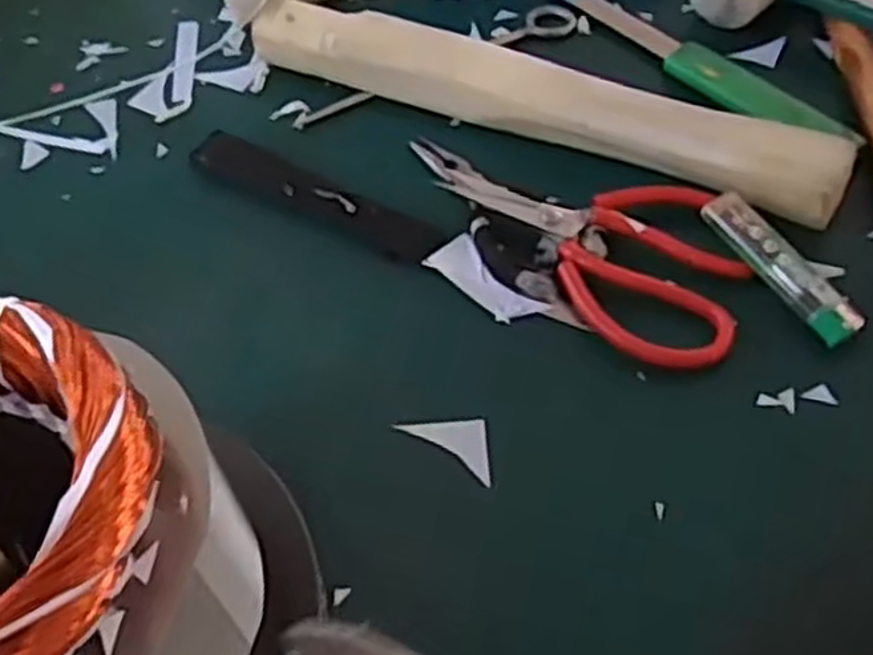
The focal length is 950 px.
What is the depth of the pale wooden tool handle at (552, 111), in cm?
51.0
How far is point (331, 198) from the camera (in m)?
0.493
